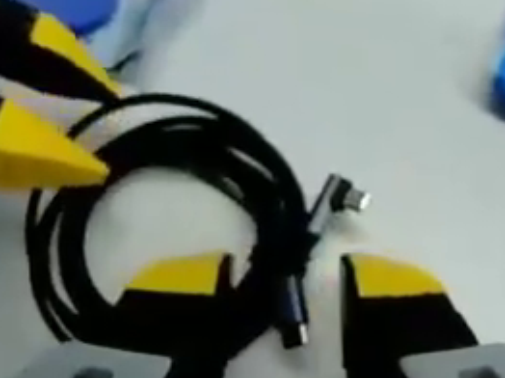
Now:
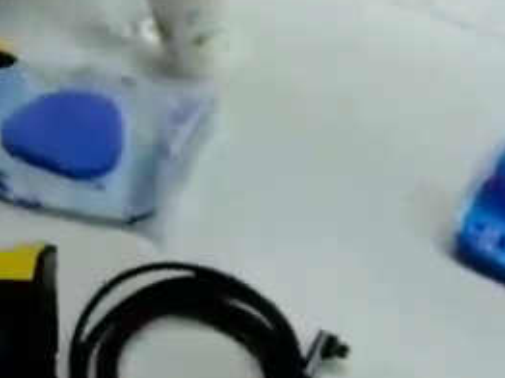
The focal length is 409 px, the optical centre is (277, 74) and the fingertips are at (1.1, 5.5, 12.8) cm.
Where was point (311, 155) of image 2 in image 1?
[321, 1]
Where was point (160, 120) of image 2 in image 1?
out of view
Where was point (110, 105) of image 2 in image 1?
out of view
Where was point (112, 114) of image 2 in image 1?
out of view
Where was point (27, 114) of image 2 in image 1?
out of view
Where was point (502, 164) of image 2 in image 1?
out of view
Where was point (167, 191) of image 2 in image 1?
[156, 34]
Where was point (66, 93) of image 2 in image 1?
out of view
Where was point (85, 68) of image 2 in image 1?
out of view
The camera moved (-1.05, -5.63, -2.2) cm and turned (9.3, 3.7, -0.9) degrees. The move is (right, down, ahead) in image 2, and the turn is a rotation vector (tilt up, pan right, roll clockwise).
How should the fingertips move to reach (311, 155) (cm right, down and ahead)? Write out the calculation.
In image 1: (321, 1)
Lens distortion: small
With the camera's turn undone = (321, 1) rotated by (-9.3, -3.7, 0.9) degrees = (295, 69)
Parallax in y = 69 - 155 = -86 px
Pixels from centre = 69 - 74 = -5 px
Depth = (focal length × move down - pixels from centre × move ahead) / parallax = (409 × (-5.63) - (-5) × (-2.2)) / (-86) = (-2302.67 - 11) / (-86) = -2313.67 / (-86) = 26.9 cm
Right of the camera = (x - centre x) × depth / focal length = (311 - 277) × 26.9 / 409 = 2.2 cm
Down from the camera = (y - centre y) × depth / focal length = (155 - 74) × 26.9 / 409 = 5.3 cm
Offset = (right, down, depth) - fingertips = (2.2, 5.3, 26.9) - (1.1, 5.5, 12.8) = (1.1, -0.2, 14.1) cm
Between the fingers? no
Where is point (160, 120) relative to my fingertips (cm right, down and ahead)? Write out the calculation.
In image 1: out of view, so can't triangulate
Depth by eye ≈ 27.1 cm
Right of the camera ≈ -8.0 cm
Down from the camera ≈ 3.2 cm
Offset = (right, down, depth) - fingertips = (-8.0, 3.2, 27.1) - (1.1, 5.5, 12.8) = (-9.1, -2.3, 14.3) cm
Between the fingers? no
